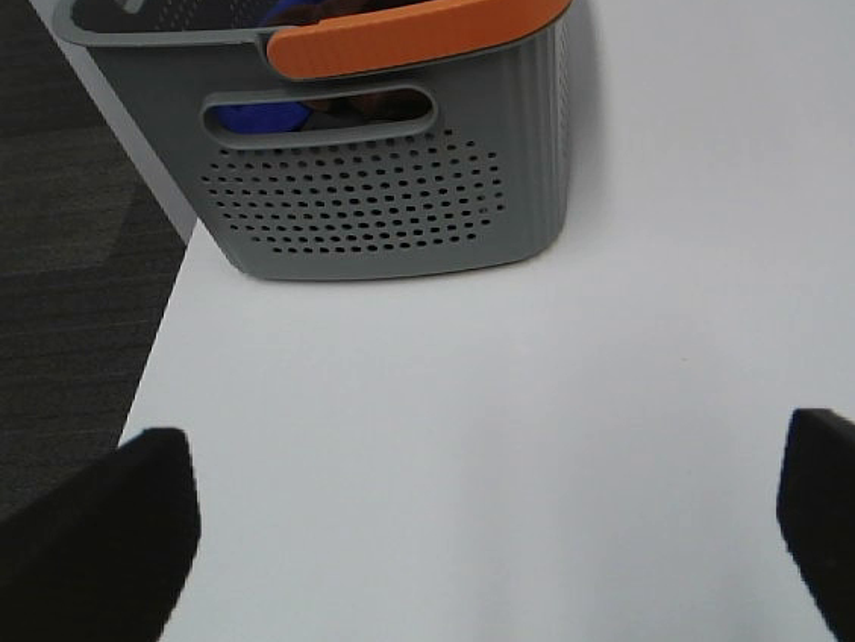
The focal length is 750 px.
The along-axis distance from the fingertips to the grey basket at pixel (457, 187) works out to 31.1 centimetres.
Lining my fingers up with the grey basket takes a sideways move of 1.0 centimetres to the left.
